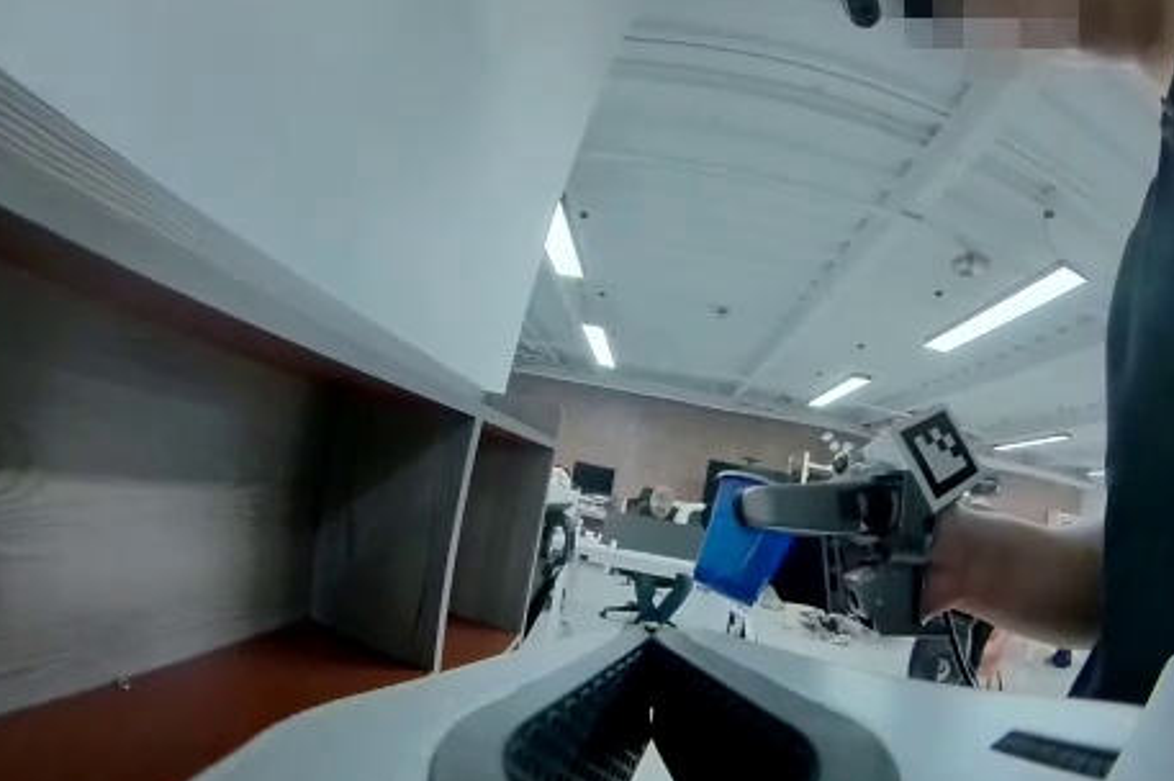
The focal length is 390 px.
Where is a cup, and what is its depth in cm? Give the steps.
Pixel: (741, 551)
Edge pixels: (704, 528), (789, 550)
Size in the image = √((789 - 704)² + (550 - 528)²) = 88 px
True size ≈ 5.8 cm
Depth = focal length × true size / size in the image = 390 × 5.8 / 88 = 25.7 cm
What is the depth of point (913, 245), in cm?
198.7
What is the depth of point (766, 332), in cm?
364.0
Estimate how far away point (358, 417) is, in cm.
27.9
